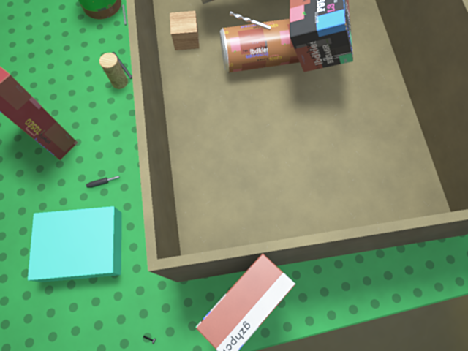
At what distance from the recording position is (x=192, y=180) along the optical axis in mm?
550

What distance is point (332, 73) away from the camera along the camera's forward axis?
1.988 ft

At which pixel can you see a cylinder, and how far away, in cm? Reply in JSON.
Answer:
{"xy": [113, 70], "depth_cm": 56.0}

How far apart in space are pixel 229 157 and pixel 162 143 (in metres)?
0.107

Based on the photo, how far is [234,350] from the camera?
317 mm

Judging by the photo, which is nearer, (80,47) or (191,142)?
(191,142)

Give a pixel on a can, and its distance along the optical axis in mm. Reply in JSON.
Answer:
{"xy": [257, 46], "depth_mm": 554}

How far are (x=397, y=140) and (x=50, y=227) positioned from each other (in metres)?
0.506

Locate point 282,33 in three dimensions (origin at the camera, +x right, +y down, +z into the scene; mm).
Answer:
(72, -209, 554)

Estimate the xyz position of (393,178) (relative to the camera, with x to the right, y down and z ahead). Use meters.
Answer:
(0.232, 0.004, 0.547)

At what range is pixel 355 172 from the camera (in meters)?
0.550

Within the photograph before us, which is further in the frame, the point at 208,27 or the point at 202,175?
the point at 208,27

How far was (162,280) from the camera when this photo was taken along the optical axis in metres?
0.507

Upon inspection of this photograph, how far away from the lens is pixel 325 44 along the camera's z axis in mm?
479

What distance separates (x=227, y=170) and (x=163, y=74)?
7.68 inches

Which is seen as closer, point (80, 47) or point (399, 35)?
point (399, 35)

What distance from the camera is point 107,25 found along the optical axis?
648 millimetres

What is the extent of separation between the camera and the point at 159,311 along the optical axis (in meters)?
0.495

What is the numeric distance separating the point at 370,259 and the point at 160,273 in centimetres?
29.1
